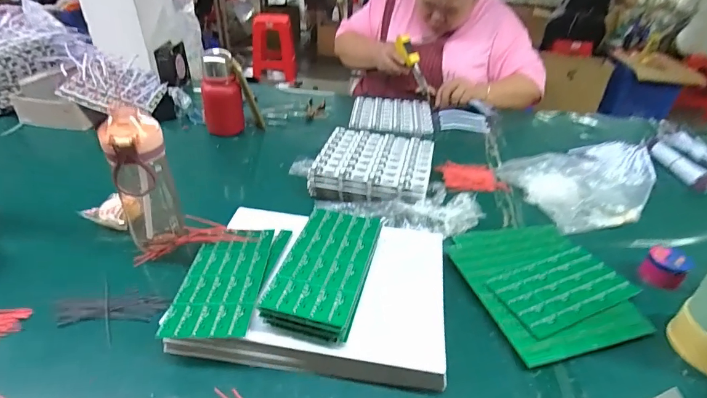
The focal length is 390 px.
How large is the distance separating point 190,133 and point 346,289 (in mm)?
662

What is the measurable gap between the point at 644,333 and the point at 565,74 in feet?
7.58

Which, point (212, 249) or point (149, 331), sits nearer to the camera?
point (149, 331)

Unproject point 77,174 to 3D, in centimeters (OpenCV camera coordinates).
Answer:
(-53.6, -4.7, 76.4)

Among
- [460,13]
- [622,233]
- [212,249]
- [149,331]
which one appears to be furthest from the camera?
[460,13]

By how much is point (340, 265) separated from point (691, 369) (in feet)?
1.43

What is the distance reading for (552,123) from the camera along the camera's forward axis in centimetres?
106.8

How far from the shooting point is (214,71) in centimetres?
86.8

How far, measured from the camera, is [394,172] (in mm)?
707

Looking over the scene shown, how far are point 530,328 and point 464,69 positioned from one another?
87.7cm

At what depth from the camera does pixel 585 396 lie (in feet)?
1.43

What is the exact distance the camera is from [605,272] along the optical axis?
1.872ft

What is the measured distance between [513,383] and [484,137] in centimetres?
67.4

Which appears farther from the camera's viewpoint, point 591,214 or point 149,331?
point 591,214

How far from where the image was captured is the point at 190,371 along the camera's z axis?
0.44 m

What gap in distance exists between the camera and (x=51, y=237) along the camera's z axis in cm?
62.9

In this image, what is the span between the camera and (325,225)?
555 millimetres

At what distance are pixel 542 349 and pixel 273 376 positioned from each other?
32.1cm

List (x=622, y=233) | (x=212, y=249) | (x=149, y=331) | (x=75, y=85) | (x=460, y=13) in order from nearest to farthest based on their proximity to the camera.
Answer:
(x=149, y=331) → (x=212, y=249) → (x=622, y=233) → (x=75, y=85) → (x=460, y=13)

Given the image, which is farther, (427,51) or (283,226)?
(427,51)

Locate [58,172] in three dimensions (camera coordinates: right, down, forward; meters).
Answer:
(-0.578, -0.051, 0.769)

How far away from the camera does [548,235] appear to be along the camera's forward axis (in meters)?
0.65

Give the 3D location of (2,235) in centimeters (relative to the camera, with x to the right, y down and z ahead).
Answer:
(-55.8, 5.8, 62.4)
